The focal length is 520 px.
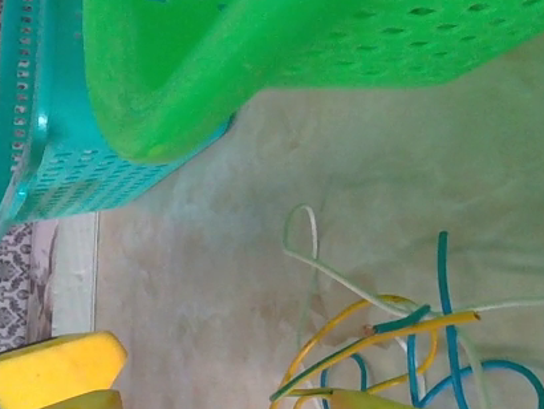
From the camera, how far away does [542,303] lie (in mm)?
133

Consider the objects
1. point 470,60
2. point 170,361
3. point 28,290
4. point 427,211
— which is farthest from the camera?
point 28,290

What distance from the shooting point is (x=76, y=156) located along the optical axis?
240 mm

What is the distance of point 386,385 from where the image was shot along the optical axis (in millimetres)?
171

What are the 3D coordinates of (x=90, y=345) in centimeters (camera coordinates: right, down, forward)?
(-7.6, 5.9, 21.2)

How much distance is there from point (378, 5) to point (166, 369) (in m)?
0.281

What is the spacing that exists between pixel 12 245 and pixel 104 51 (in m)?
0.588

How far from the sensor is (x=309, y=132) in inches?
8.76

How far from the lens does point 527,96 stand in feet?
0.468

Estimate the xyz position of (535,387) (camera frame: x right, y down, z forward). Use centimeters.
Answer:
(6.4, 4.5, 13.2)

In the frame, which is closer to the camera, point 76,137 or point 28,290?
point 76,137

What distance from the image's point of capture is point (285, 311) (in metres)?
0.225

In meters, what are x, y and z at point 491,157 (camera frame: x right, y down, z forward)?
(0.060, -0.013, 0.150)

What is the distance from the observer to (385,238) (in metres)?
0.180

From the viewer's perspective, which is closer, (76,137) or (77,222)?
(76,137)

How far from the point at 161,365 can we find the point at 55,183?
0.457ft

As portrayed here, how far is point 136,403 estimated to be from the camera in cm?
36.9

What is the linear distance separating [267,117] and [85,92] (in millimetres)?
87

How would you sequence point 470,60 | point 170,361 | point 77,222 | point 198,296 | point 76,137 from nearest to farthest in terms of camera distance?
point 470,60 < point 76,137 < point 198,296 < point 170,361 < point 77,222

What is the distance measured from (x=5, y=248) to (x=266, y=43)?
26.44 inches

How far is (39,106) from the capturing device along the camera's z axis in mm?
190

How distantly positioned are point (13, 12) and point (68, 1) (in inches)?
11.25

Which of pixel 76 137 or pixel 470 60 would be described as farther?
pixel 76 137
